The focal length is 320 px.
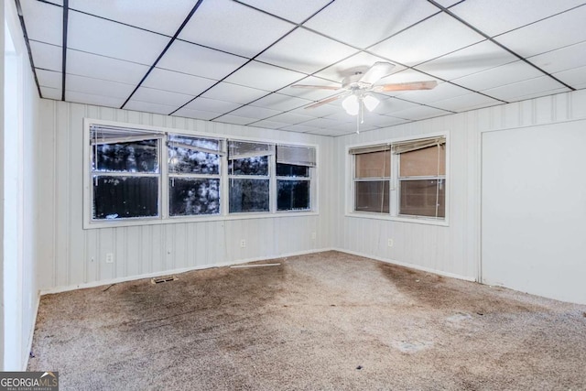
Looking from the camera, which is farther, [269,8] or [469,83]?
[469,83]

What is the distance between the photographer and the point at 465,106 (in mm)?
4129

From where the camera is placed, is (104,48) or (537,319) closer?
(104,48)

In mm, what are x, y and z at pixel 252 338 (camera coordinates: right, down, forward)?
(-337, 1182, 2648)

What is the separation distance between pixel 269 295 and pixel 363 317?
1138 millimetres

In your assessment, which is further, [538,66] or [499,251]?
[499,251]

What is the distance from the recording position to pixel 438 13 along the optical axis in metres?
1.97

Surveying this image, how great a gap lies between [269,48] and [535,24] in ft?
5.92

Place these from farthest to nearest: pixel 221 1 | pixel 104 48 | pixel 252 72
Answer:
pixel 252 72 → pixel 104 48 → pixel 221 1

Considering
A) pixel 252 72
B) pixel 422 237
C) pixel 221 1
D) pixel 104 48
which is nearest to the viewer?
pixel 221 1

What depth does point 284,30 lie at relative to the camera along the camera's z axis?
7.19 ft

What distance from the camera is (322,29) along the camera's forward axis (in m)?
2.17

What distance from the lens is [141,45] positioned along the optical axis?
2.40 metres

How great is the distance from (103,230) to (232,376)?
117 inches

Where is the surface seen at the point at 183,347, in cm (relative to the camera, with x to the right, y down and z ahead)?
(-85, 118, 249)

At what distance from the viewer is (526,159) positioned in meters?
3.87

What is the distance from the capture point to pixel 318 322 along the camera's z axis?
9.74 feet

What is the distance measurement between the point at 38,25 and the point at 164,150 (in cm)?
252

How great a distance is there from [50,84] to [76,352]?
261 cm

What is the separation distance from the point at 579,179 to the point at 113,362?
4765 mm

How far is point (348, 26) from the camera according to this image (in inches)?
83.4

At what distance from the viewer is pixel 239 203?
5.30m

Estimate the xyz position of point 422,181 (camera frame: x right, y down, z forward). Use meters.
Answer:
(2.03, -0.22, 5.02)
